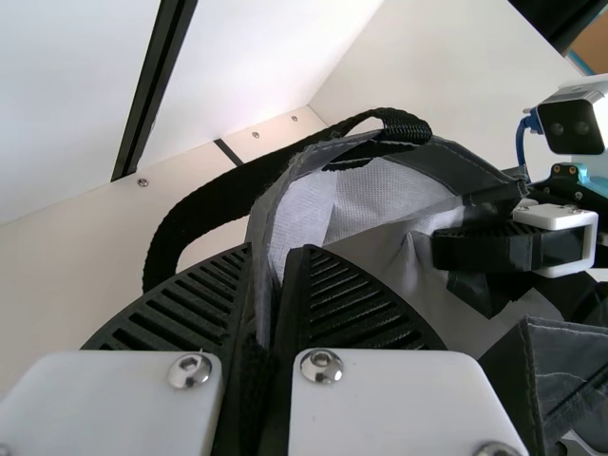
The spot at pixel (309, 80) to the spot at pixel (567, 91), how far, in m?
0.554 m
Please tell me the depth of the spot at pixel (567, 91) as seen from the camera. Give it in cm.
It's roughly 26.0 cm from the lens.
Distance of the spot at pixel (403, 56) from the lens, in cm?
Roughly 72.3 cm.
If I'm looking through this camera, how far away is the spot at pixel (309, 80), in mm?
The camera is 747 mm from the spot at pixel (309, 80).
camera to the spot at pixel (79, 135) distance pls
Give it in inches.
14.7 in, roughly.
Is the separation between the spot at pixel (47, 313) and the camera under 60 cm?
yes
